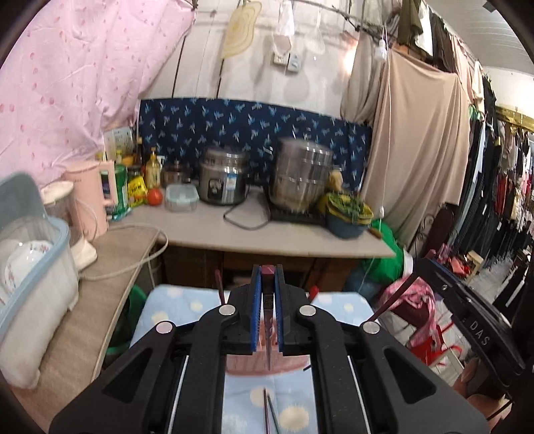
1. is a 150 mm opening between the fingers too small for the rice cooker? Return JSON.
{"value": true}
2. Can you tell me if the pink kettle is right or left of the rice cooker in this shot? Return JSON.
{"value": "left"}
3. If the pink kettle were pushed to the steel steamer pot at 300,177, would it move closer to the viewer or farther from the viewer? Return JSON.
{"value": "farther"}
4. Horizontal position check: is the pink kettle right or left of the steel steamer pot at 300,177 in the image? Return JSON.
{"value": "left"}
